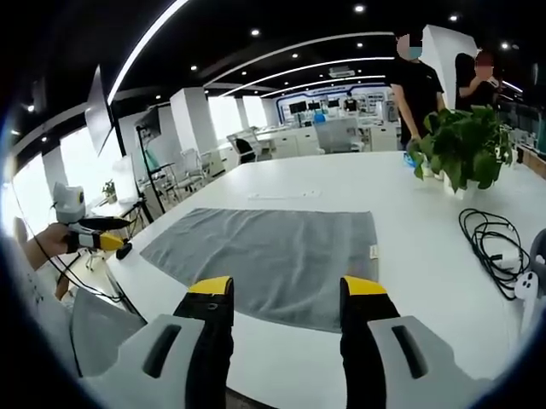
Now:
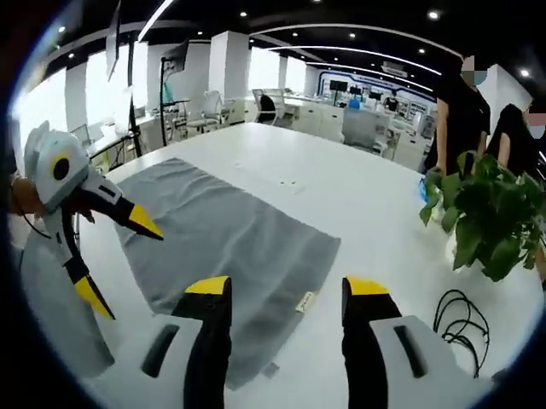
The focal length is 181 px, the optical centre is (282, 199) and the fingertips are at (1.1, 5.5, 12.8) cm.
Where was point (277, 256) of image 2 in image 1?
[336, 236]
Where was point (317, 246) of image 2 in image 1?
[358, 221]
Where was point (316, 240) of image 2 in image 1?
[355, 218]
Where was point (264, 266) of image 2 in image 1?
[331, 245]
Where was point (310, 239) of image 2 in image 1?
[351, 219]
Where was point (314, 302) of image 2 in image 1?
[380, 249]
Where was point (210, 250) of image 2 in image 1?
[282, 254]
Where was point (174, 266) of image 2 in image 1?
[259, 276]
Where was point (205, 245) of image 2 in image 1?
[276, 253]
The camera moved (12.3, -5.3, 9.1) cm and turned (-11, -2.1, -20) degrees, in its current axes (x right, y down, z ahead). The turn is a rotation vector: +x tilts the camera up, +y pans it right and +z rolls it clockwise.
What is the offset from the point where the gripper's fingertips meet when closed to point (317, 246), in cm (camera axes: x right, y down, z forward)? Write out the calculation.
Same point in image 1: (358, 221)
Lens distortion: too large to triangulate
Depth by eye ~ 34.0 cm
Right of the camera ~ 7.0 cm
Down from the camera ~ 9.3 cm
From the fingertips = (right, down, depth) - fingertips = (7.0, 9.3, 34.0) - (1.1, 5.5, 12.8) = (5.9, 3.8, 21.2) cm
Between the fingers? no
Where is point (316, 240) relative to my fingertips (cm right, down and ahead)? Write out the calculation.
Same point in image 1: (355, 218)
Lens distortion: too large to triangulate
Depth by eye ~ 35.4 cm
Right of the camera ~ 6.8 cm
Down from the camera ~ 8.4 cm
From the fingertips = (right, down, depth) - fingertips = (6.8, 8.4, 35.4) - (1.1, 5.5, 12.8) = (5.7, 2.9, 22.6) cm
Between the fingers? no
